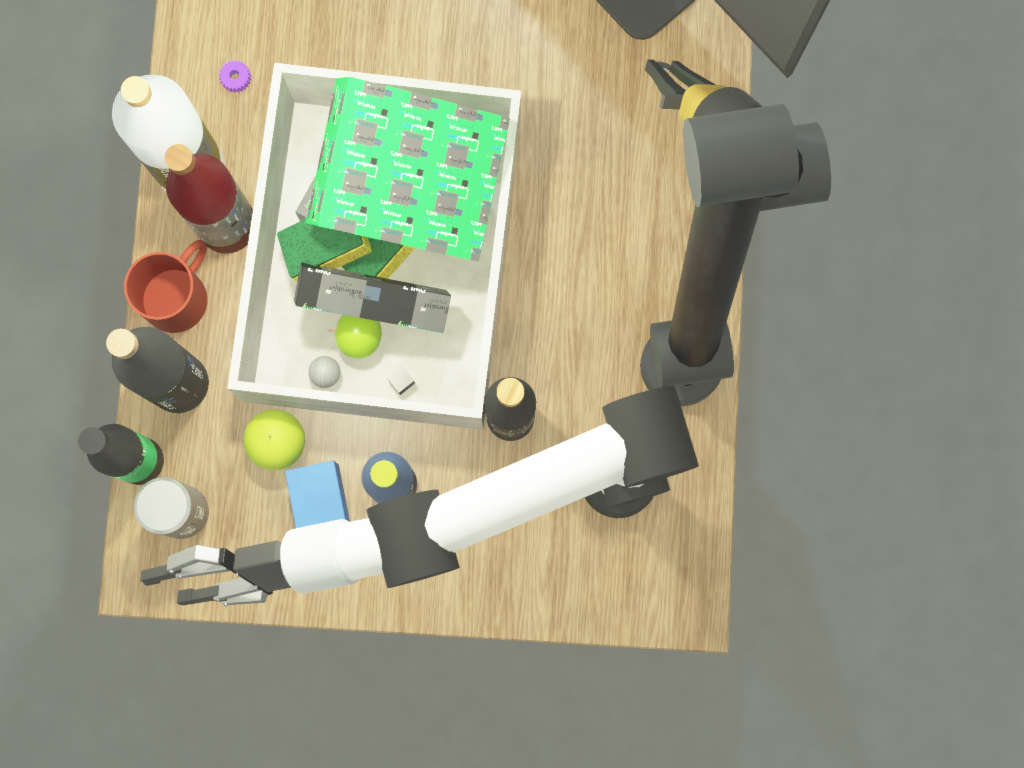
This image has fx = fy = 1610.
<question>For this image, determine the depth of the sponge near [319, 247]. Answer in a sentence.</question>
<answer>From the viewpoint of this photo, the sponge near [319, 247] is 193 cm away.</answer>
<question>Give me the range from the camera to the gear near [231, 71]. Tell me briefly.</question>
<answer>The gear near [231, 71] sits 206 cm from the camera.</answer>
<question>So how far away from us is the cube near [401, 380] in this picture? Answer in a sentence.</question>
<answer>The camera's distance to the cube near [401, 380] comes out to 199 cm.</answer>
